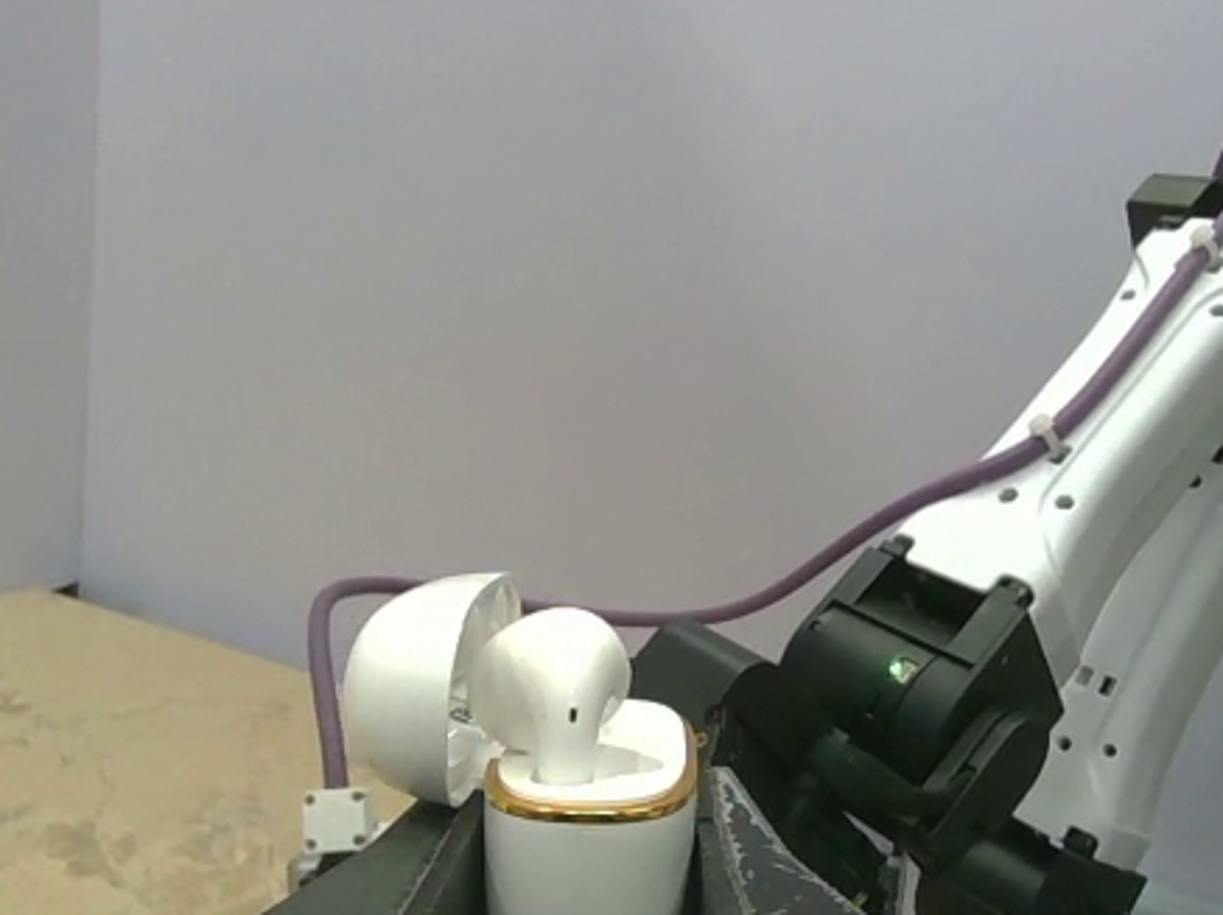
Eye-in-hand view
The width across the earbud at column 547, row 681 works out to 0.015 metres.
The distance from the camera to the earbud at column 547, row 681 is 0.111 metres.
